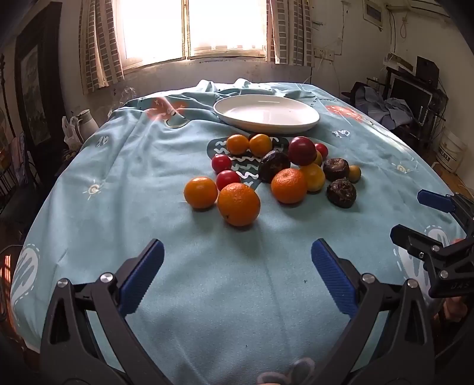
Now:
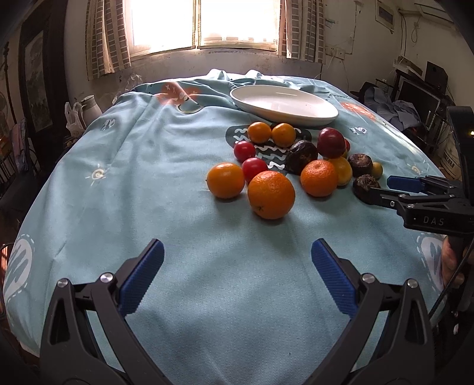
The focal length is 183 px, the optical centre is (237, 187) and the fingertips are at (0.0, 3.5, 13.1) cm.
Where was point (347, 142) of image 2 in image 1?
[324, 147]
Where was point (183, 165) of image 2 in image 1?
[167, 179]
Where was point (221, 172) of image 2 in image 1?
[196, 185]
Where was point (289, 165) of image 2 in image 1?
[261, 175]
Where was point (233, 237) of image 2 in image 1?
[205, 243]
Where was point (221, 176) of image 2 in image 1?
[195, 189]
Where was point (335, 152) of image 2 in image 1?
[305, 160]
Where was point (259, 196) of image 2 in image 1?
[225, 207]
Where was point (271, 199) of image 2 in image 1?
[235, 209]
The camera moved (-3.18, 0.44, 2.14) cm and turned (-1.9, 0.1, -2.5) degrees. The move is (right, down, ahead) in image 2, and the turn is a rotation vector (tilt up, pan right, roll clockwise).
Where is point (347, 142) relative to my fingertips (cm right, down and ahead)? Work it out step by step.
Match in image 1: (324, 147)
Lens distortion: too large to triangulate
Depth by eye ≈ 25.8 cm
Right of the camera ≈ 18.4 cm
Down from the camera ≈ -7.7 cm
Offset = (right, down, depth) - fingertips = (18.4, -7.7, 25.8) - (0.0, 3.5, 13.1) = (18.4, -11.2, 12.7) cm
Between the fingers? no
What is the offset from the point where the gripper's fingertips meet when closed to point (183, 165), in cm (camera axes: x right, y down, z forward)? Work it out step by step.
Match in image 1: (167, 179)
Lens distortion: too large to triangulate
Depth by eye ≈ 23.3 cm
Right of the camera ≈ -7.1 cm
Down from the camera ≈ -2.9 cm
Offset = (right, down, depth) - fingertips = (-7.1, -2.9, 23.3) - (0.0, 3.5, 13.1) = (-7.1, -6.4, 10.2) cm
Between the fingers? no
